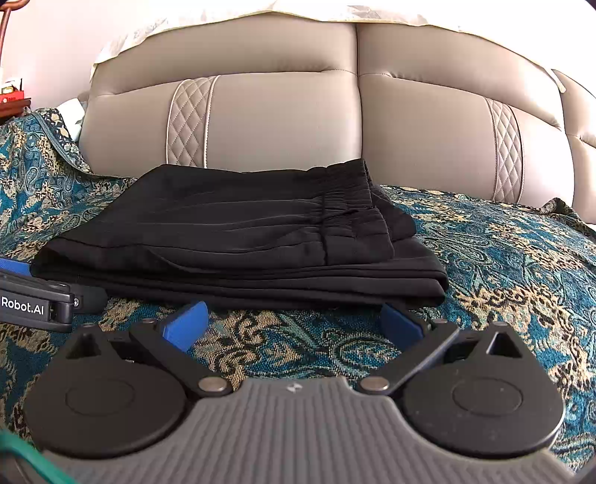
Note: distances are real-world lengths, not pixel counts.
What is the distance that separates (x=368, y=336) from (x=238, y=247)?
0.098m

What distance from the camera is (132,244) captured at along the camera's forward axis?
165mm

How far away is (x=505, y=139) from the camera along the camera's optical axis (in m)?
0.444

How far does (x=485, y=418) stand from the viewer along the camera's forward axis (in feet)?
0.122

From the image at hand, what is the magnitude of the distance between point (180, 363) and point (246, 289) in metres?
0.099

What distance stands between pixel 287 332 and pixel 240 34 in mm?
604

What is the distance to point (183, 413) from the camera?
0.151 feet

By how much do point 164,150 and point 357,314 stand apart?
498 millimetres

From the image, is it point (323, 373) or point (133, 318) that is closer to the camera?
point (323, 373)

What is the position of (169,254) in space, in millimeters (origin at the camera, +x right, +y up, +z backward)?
(-80, -10, -163)

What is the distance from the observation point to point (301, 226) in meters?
0.205

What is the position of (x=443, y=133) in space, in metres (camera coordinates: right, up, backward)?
(0.294, 0.207, -0.466)

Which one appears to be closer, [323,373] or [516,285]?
[323,373]

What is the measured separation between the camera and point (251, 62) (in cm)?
49.7

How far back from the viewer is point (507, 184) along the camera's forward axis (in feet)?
1.508

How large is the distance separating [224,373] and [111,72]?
764 millimetres

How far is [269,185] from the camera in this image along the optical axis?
310 mm

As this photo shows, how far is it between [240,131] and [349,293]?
419 mm

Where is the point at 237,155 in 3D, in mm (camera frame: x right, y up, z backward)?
(-107, 153, -489)

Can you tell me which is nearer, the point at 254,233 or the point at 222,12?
the point at 254,233

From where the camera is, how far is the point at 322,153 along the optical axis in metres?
0.493

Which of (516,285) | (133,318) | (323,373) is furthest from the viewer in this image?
(516,285)

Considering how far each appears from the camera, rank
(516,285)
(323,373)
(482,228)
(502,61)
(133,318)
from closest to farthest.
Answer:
(323,373) < (133,318) < (516,285) < (482,228) < (502,61)
